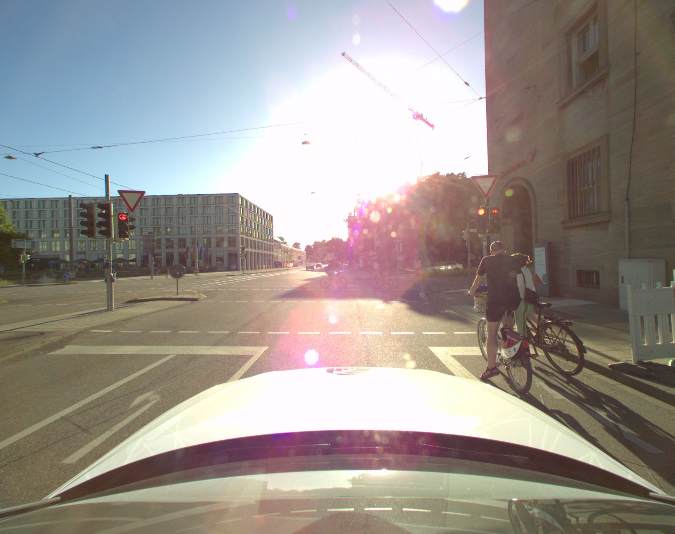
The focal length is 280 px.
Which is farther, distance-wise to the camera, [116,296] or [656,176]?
[116,296]

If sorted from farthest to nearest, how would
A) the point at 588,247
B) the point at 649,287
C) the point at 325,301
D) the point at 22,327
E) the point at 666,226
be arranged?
the point at 325,301 → the point at 588,247 → the point at 22,327 → the point at 666,226 → the point at 649,287

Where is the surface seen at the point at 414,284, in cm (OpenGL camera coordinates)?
(521, -118, -1855)

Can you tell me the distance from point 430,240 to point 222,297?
36088 mm

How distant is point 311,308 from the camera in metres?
9.71

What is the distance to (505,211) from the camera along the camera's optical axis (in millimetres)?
13264

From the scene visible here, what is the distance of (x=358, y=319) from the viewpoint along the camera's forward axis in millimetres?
7865

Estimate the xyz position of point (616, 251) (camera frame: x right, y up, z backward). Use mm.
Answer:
(7725, 418, -7435)

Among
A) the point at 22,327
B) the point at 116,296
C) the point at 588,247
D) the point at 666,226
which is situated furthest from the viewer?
the point at 116,296

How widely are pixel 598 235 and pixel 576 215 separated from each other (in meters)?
1.09

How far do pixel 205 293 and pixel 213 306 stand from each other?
518cm

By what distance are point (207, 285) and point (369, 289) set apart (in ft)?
42.4

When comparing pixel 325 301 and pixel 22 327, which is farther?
pixel 325 301

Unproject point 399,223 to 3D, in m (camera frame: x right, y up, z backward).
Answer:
(9.58, 6.62, -42.59)

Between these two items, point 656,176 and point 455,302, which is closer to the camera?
point 656,176

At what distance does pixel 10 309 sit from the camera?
35.8ft

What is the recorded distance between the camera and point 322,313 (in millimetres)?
8662

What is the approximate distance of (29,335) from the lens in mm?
6276

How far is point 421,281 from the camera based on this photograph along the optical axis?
20223mm

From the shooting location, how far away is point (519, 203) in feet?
44.0

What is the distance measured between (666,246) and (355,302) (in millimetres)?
8608

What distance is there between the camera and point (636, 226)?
691cm

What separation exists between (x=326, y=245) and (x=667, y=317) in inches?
2894
